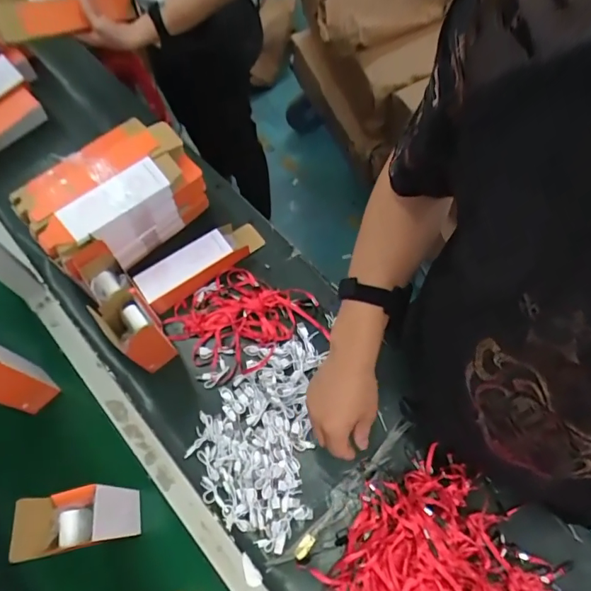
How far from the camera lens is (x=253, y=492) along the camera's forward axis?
70.0 cm

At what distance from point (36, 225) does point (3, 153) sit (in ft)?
1.331

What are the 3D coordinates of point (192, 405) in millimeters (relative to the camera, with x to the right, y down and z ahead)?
(-176, 189, 781)

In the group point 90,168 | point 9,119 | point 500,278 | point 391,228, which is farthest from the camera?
point 9,119

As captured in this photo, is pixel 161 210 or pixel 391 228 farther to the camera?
pixel 161 210

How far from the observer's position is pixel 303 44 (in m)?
1.246

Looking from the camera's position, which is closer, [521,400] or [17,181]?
[521,400]

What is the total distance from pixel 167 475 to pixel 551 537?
0.600 meters

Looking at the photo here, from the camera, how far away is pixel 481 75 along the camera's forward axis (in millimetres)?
281

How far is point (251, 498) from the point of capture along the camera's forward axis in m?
0.697

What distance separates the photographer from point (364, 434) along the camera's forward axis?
57.6cm

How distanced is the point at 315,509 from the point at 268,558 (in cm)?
9.6

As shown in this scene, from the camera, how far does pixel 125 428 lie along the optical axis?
76.3 centimetres

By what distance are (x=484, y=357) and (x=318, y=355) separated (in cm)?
43.5

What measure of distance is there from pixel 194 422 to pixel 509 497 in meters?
0.508

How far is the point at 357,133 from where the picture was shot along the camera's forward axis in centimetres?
129.0

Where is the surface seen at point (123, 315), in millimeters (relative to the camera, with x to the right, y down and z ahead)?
(-246, 28, 652)

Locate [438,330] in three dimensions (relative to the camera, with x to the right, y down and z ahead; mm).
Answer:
(229, 57, 730)

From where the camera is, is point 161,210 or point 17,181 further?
point 17,181

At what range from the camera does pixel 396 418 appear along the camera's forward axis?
0.743 meters

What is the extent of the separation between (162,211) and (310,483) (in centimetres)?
53.3

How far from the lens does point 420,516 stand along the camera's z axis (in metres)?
0.657

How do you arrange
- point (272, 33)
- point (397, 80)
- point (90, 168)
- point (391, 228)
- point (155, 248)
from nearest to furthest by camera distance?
point (391, 228) < point (90, 168) < point (155, 248) < point (397, 80) < point (272, 33)
